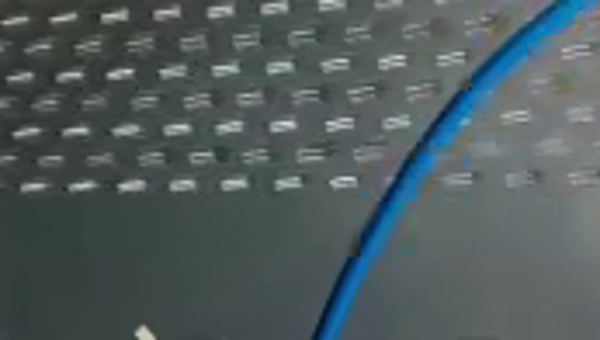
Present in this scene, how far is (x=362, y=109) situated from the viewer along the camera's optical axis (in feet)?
1.169

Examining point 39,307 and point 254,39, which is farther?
point 39,307

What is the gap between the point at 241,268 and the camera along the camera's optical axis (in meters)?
0.372

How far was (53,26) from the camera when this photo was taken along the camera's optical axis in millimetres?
385

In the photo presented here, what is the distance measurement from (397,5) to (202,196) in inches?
3.75

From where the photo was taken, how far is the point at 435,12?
348 mm

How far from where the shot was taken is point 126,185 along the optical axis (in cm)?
38.2

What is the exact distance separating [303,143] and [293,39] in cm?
3.5

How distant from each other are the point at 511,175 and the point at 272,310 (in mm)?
97

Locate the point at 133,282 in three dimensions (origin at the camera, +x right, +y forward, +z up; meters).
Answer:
(-0.061, 0.384, -0.042)

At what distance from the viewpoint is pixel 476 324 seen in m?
0.350

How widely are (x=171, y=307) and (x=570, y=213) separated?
0.146 meters

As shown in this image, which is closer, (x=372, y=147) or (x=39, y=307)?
(x=372, y=147)

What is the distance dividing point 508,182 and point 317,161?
0.066m

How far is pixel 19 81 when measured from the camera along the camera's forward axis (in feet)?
1.281

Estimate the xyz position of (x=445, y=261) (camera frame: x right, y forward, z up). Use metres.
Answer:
(0.049, 0.352, -0.031)

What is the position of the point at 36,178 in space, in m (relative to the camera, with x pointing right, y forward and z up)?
(-0.098, 0.392, -0.003)

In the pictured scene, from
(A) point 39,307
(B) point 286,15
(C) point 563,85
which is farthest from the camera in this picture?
(A) point 39,307

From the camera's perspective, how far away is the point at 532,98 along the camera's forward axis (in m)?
0.341

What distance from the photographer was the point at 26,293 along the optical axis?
1.300ft

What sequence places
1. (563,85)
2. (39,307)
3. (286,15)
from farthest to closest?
(39,307) > (286,15) > (563,85)

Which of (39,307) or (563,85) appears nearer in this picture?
(563,85)
